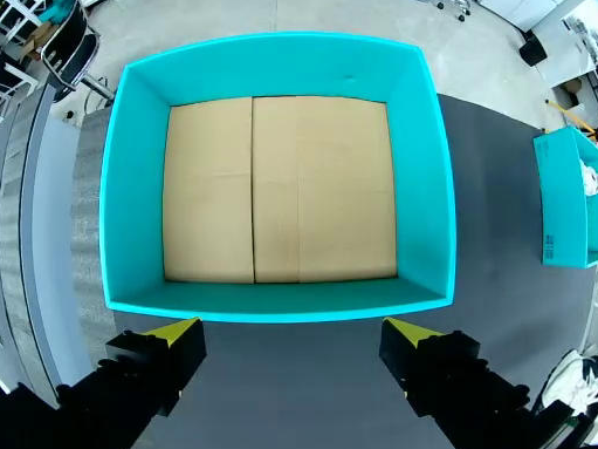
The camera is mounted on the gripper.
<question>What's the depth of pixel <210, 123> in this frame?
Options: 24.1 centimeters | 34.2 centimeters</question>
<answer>34.2 centimeters</answer>
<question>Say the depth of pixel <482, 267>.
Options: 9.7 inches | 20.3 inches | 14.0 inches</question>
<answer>14.0 inches</answer>
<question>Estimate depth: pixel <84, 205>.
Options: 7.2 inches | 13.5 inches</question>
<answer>13.5 inches</answer>
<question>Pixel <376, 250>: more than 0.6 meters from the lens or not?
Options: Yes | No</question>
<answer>No</answer>
